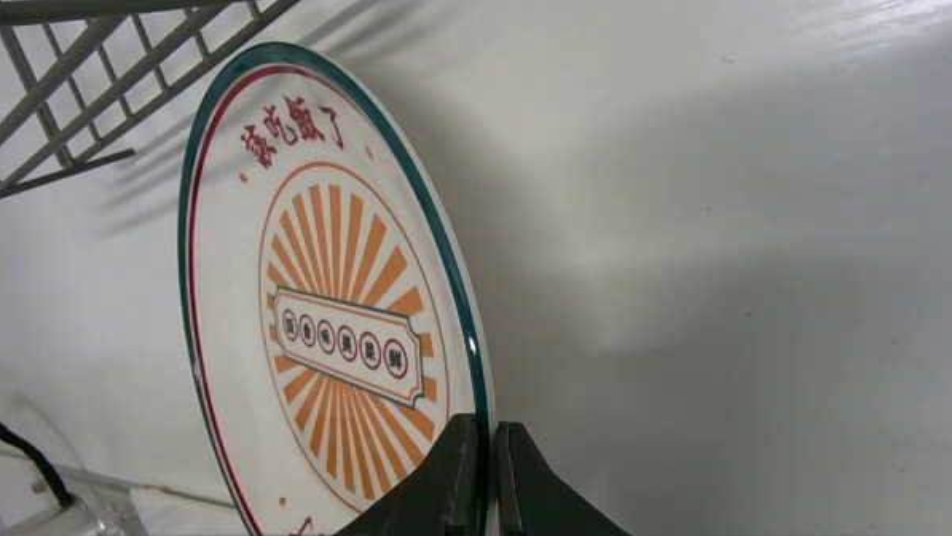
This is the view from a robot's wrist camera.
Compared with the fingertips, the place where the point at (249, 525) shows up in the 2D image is lower.
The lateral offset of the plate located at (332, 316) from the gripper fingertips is 2.1 inches to the left.
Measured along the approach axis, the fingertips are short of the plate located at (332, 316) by 2.6 inches.
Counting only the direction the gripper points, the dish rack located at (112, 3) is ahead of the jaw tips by 2.1 inches.
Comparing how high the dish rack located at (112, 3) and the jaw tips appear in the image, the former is higher.
